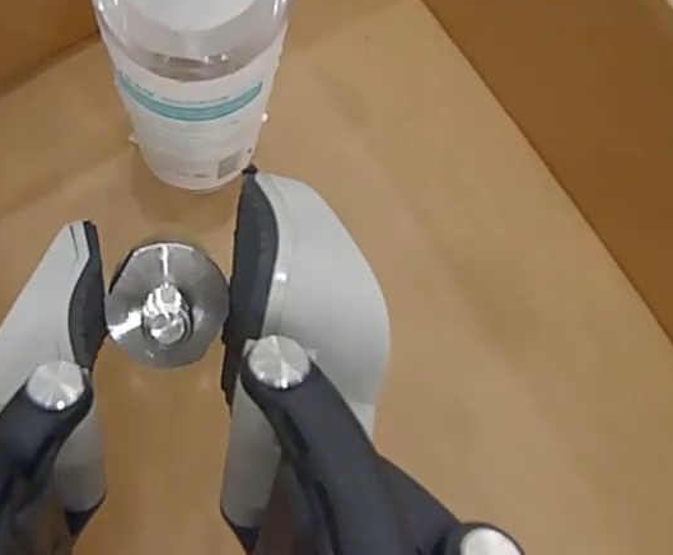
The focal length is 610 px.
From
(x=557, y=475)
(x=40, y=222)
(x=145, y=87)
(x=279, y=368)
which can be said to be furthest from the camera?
(x=557, y=475)

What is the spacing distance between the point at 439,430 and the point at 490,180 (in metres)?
0.082

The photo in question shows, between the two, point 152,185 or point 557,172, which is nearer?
point 152,185

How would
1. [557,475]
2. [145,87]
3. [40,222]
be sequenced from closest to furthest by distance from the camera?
[145,87] < [40,222] < [557,475]

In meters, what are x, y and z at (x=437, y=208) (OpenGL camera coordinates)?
(0.031, 0.023, -0.207)

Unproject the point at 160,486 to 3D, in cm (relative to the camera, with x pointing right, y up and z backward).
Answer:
(-5.3, -6.3, -18.0)

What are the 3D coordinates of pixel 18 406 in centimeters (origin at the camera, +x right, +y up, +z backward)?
(-4.4, -1.9, -7.9)

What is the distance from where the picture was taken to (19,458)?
0.241ft

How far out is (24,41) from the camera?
0.171 metres

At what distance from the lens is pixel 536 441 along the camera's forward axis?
20.4 cm

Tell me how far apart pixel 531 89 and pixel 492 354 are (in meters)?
0.083

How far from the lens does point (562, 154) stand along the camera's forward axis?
0.681 ft

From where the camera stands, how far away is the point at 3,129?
184 mm

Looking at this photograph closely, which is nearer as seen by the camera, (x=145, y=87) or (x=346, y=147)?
(x=145, y=87)

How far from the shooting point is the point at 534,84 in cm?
19.9

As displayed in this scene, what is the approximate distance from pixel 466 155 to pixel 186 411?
0.403ft

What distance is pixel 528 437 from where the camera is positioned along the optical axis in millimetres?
203

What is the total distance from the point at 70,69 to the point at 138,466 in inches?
5.24

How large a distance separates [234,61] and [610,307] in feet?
0.504

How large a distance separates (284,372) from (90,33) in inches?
6.20

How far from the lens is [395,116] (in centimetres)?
20.9

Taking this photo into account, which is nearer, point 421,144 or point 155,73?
point 155,73

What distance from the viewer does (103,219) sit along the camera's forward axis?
0.612 feet
